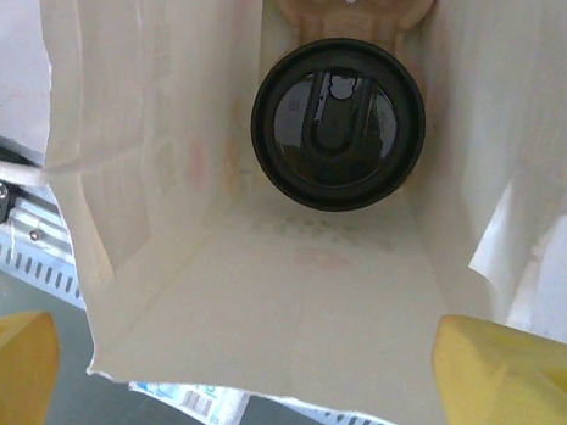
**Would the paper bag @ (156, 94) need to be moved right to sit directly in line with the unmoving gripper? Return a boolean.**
true

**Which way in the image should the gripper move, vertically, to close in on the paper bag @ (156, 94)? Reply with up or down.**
up

